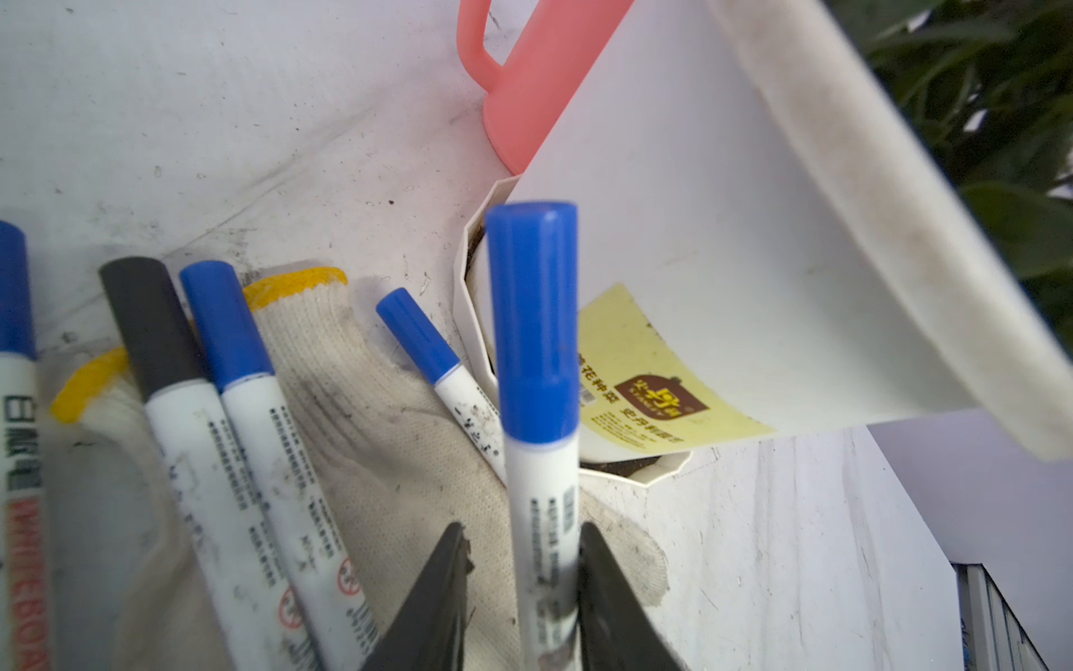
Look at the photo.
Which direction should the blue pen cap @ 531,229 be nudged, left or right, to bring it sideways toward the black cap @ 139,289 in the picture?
Left.
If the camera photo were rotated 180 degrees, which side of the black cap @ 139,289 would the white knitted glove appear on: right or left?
Left.
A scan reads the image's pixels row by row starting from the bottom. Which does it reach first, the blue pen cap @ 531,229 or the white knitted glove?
The white knitted glove.
